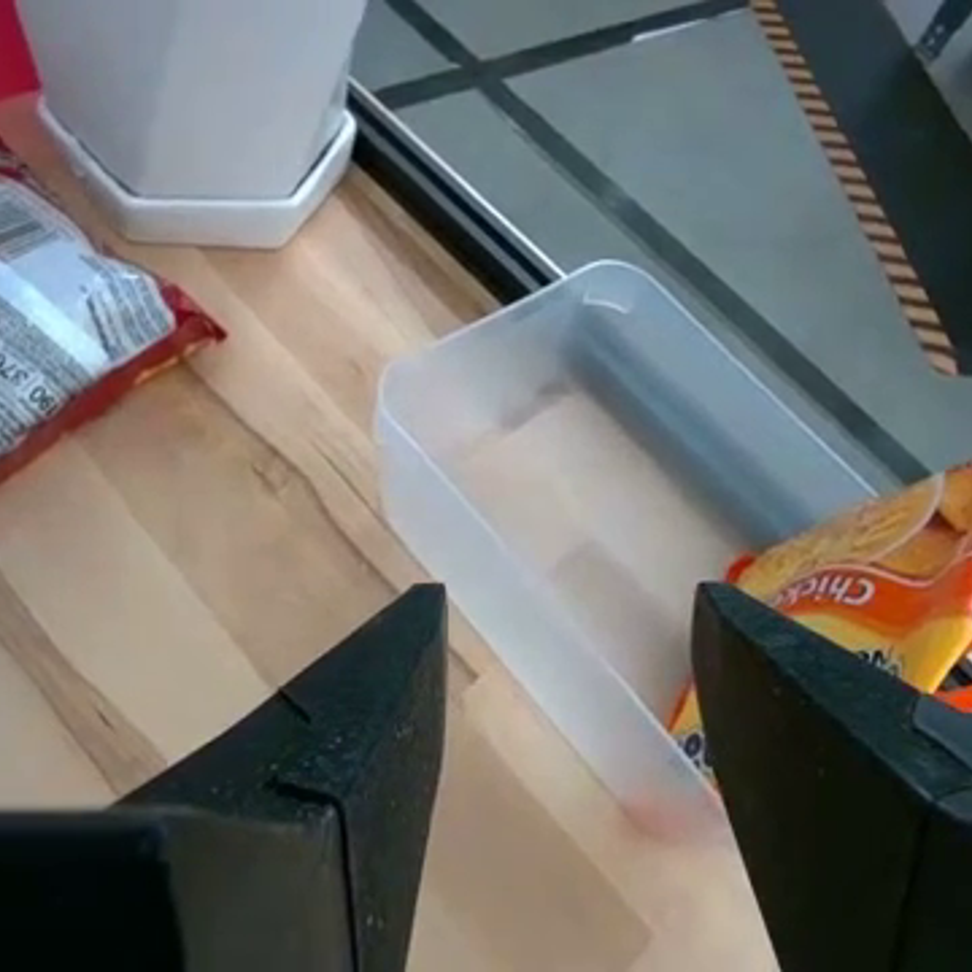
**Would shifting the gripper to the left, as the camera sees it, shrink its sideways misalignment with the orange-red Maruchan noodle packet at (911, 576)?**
no

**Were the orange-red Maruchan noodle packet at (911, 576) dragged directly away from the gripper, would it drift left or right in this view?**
right

